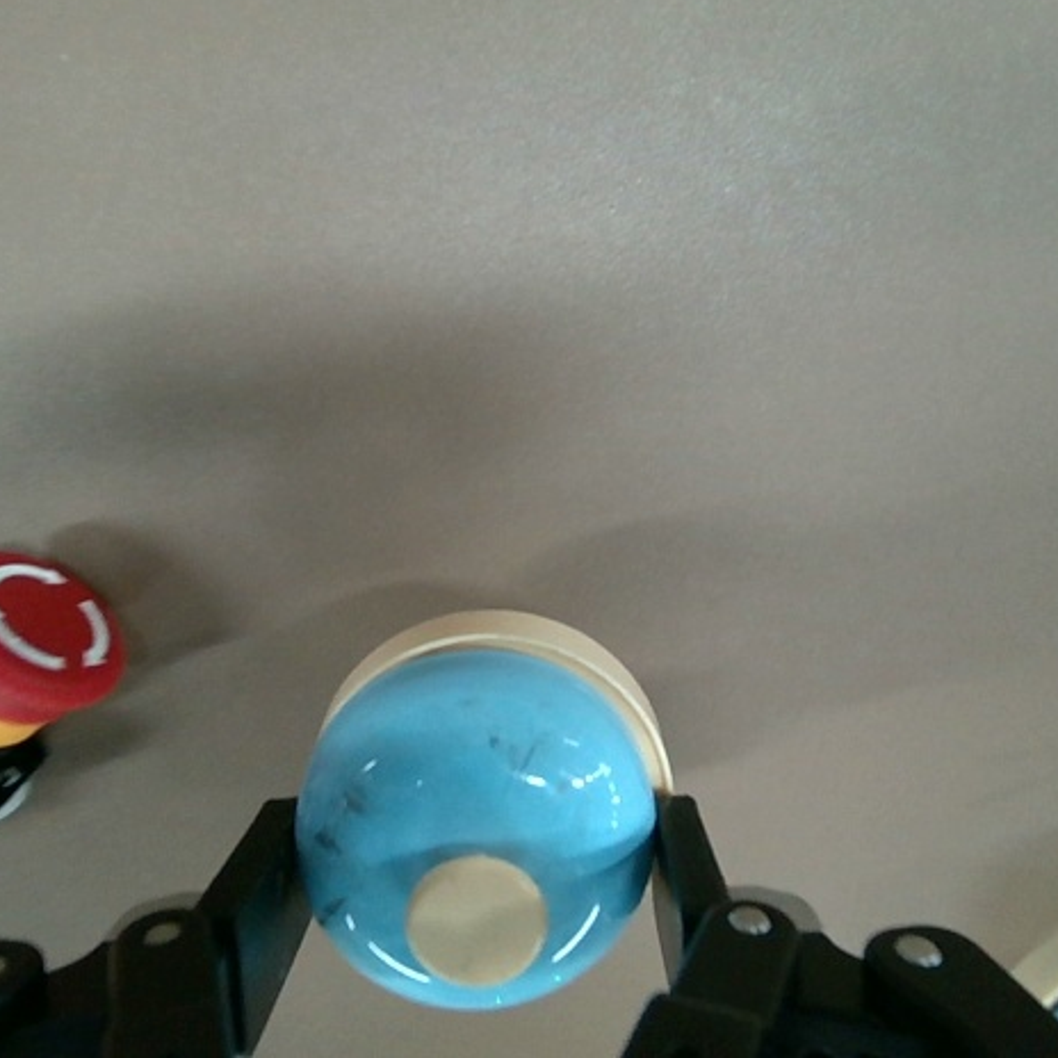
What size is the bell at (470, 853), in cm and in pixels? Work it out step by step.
Actual size ≈ 6.2 cm
Endpoints: (432, 1007), (530, 613)
Size in the image = √((530 - 432)² + (1007 - 613)²) = 406 px
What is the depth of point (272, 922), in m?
0.132
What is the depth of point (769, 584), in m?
0.203
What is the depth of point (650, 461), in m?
0.194
